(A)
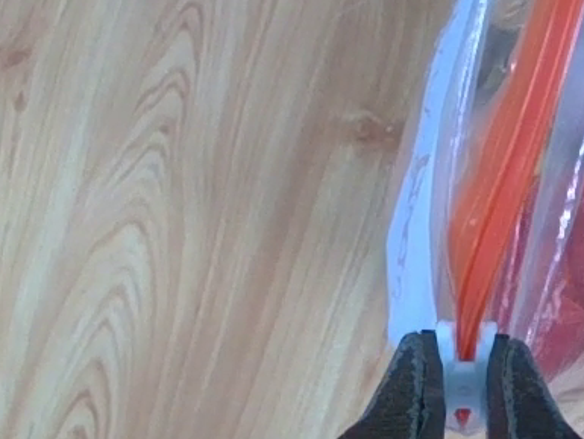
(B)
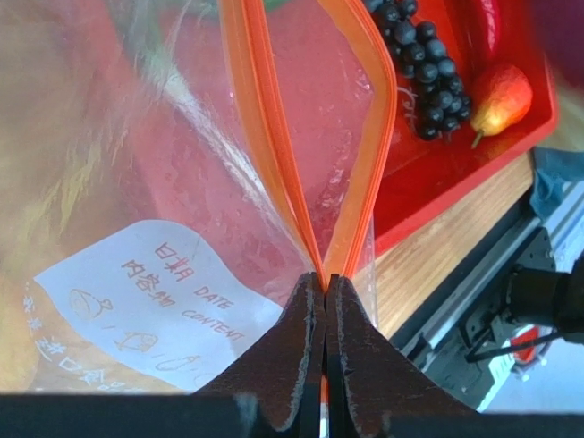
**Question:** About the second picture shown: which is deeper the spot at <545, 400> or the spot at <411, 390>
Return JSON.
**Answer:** {"estimate": "spot at <545, 400>"}

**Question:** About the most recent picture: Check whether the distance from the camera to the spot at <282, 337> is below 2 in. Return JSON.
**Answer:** {"estimate": false}

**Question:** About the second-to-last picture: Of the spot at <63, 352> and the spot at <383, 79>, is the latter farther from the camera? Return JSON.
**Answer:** {"estimate": false}

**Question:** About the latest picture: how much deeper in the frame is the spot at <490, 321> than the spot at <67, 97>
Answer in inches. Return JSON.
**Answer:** {"estimate_in": 11.7}

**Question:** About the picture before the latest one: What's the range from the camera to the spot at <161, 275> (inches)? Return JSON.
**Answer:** {"estimate_in": 18.2}

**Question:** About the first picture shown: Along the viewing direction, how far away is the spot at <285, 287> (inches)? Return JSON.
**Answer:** {"estimate_in": 17.3}

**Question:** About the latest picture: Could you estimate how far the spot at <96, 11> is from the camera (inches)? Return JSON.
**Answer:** {"estimate_in": 13.0}

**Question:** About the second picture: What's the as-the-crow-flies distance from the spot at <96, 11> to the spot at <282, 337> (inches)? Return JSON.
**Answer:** {"estimate_in": 11.4}

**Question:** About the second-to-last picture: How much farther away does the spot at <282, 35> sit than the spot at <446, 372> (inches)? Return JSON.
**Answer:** {"estimate_in": 11.9}

